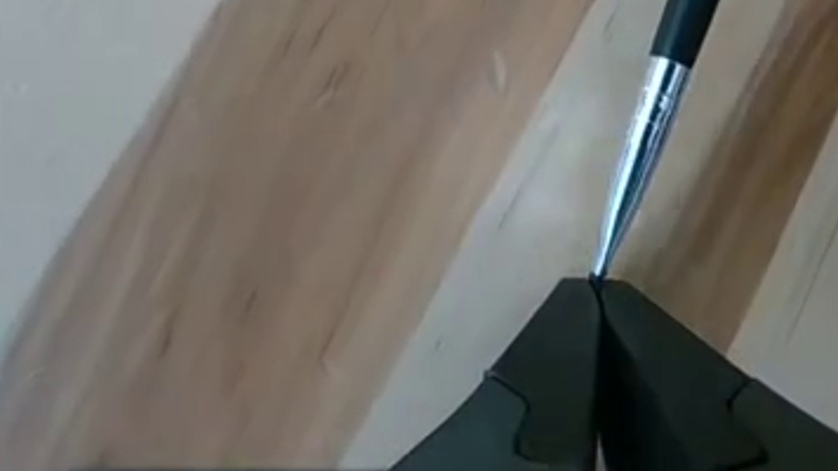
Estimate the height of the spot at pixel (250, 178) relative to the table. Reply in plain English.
Relative to the table, the height of the spot at pixel (250, 178) is 0.0 in.
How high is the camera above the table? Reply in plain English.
The camera is 3.8 in above the table.
